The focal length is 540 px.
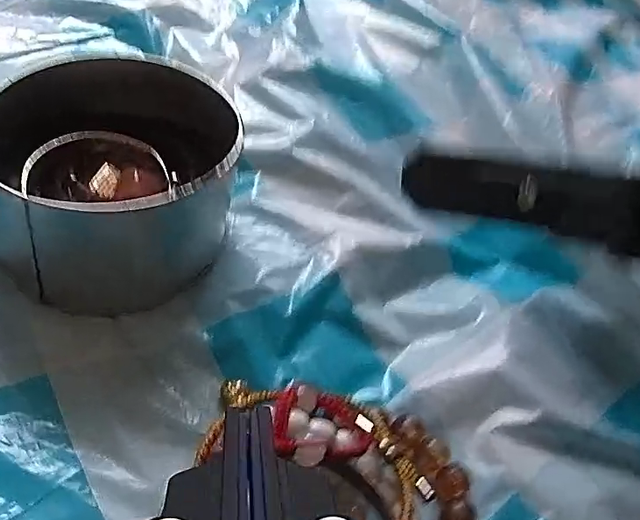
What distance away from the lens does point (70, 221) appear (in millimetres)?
147

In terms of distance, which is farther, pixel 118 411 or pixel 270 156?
pixel 270 156

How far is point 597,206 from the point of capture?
109mm

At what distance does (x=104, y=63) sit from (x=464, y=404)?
0.194 metres

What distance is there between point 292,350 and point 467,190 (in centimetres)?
8.5

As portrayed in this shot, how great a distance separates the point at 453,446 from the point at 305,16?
10.12 inches

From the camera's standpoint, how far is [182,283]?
0.624 ft

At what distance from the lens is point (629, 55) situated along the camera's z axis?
44.0cm

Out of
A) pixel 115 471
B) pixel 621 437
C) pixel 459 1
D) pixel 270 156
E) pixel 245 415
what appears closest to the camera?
pixel 245 415

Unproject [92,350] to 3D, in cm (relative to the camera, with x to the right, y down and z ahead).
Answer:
(-7.5, 3.0, 16.7)

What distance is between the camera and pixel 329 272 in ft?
0.684

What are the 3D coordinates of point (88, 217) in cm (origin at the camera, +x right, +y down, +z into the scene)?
(-6.7, -1.3, 14.7)

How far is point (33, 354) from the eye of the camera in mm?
157

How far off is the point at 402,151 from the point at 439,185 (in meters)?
0.117

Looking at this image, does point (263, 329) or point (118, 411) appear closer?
point (118, 411)

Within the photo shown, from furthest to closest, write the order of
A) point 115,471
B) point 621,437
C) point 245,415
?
point 621,437
point 115,471
point 245,415

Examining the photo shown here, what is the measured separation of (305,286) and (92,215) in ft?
0.281

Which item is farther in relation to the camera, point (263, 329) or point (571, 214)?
point (263, 329)

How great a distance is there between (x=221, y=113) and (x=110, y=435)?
12.5 cm

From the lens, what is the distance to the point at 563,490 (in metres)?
0.155

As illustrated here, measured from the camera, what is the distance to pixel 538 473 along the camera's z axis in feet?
0.522

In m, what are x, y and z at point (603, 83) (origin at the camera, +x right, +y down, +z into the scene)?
(0.229, -0.140, 0.372)

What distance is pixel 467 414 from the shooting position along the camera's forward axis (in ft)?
0.574
